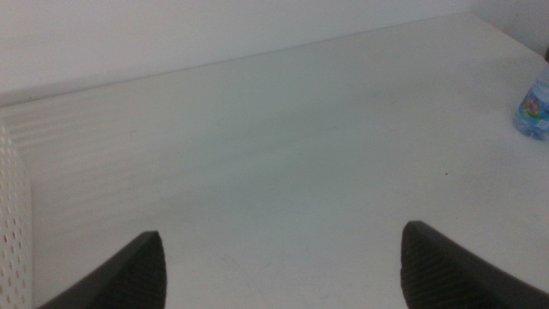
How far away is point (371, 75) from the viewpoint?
65.2cm

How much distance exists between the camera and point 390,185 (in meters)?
0.48

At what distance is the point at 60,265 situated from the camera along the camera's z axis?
0.39 m

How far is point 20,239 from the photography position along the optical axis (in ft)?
1.22

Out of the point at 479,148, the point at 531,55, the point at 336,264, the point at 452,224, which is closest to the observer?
the point at 336,264

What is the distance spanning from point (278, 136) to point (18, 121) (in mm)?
365

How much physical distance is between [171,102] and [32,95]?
20.0cm

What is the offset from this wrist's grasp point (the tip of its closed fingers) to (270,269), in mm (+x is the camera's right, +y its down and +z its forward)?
(-12, 87, 277)

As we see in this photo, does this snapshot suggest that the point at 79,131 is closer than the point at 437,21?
Yes

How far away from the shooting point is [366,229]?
0.43 metres

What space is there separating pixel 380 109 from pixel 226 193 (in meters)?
0.28

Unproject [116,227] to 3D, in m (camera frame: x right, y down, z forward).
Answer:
(-0.178, 0.078, 0.427)

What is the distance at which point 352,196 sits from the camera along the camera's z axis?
467 mm

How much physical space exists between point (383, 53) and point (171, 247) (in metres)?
0.51

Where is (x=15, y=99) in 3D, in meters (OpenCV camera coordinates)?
(-0.382, -0.084, 0.566)

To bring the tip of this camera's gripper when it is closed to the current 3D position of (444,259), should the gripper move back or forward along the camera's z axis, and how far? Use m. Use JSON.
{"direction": "back", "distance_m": 0.027}

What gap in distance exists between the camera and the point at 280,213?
0.45 m

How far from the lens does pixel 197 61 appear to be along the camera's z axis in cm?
63.5

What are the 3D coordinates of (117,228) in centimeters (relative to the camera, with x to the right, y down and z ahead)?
(-17.6, 7.9, 42.6)

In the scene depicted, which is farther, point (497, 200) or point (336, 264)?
point (497, 200)

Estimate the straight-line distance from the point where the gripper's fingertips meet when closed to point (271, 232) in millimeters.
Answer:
314

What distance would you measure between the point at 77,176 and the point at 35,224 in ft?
0.24

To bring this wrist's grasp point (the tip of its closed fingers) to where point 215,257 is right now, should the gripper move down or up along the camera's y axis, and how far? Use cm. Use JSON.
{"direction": "down", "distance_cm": 7.6}

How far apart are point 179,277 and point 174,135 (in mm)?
215

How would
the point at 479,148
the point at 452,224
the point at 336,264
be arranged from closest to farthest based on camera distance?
1. the point at 336,264
2. the point at 452,224
3. the point at 479,148

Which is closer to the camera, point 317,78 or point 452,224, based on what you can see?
point 452,224

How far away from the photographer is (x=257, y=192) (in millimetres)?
467
